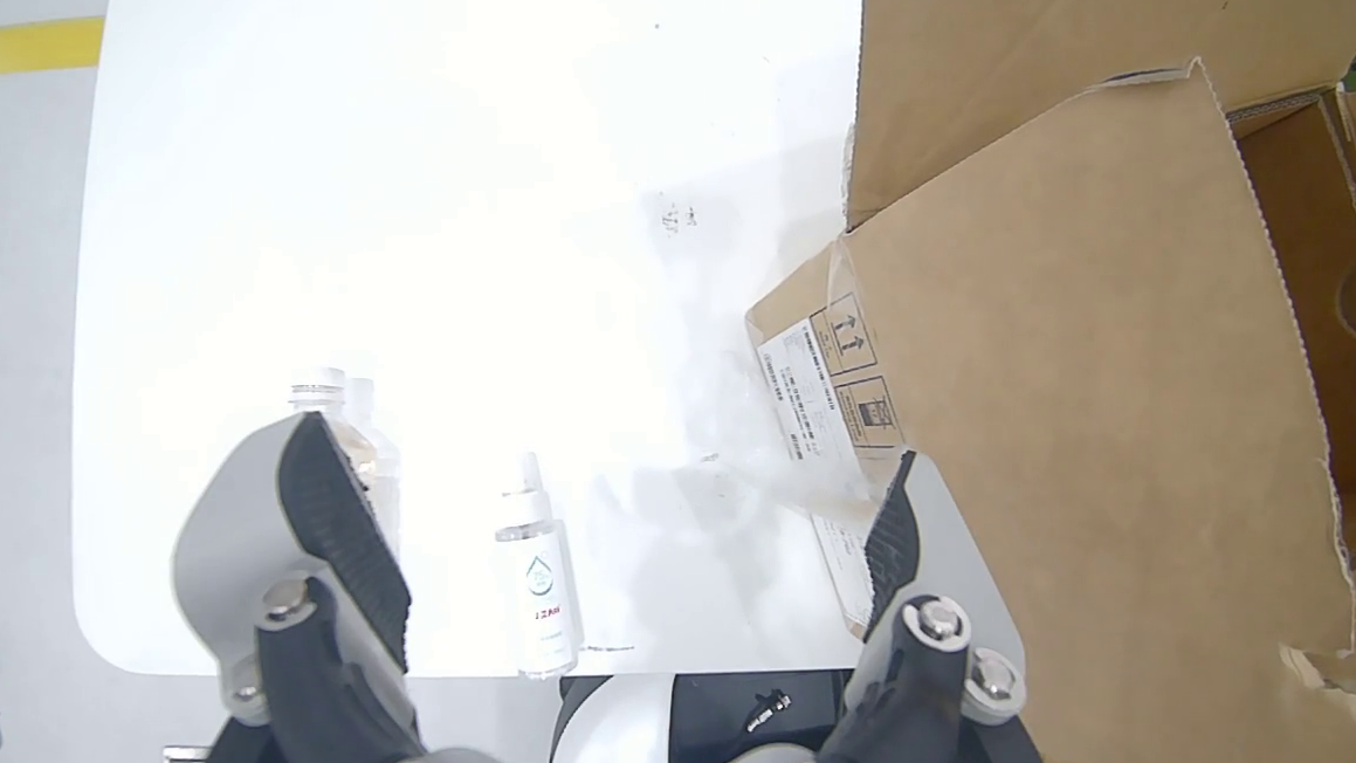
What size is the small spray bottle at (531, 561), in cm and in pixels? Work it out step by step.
True size ≈ 12.7 cm
Edge pixels: (514, 472), (553, 676)
Size in pixels = sqrt((553 - 514)^2 + (676 - 472)^2) = 208 px
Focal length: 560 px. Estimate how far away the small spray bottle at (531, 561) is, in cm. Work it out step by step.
Depth = focal length * true size / size in pixels = 560 * 12.7 / 208 = 34.2 cm
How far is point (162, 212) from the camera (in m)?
0.365
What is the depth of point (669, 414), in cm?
38.7
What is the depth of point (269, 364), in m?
0.368
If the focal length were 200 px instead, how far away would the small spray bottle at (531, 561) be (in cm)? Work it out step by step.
Depth = focal length * true size / size in pixels = 200 * 12.7 / 208 = 12.2 cm
